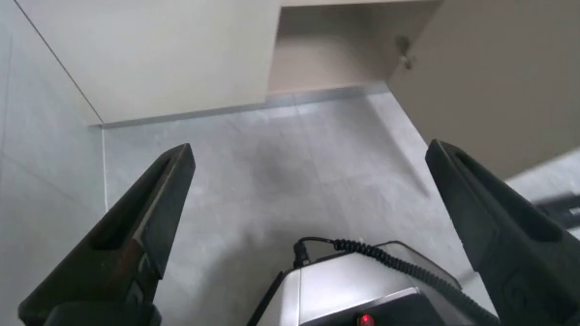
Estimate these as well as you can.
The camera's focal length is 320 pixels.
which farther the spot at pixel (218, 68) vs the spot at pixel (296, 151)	spot at pixel (296, 151)
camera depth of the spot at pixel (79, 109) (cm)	67
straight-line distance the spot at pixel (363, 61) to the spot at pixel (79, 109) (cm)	73
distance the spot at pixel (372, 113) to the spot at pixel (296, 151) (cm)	30
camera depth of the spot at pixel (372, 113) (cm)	103
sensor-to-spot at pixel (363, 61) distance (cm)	91
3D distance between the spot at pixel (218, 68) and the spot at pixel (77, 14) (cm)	27
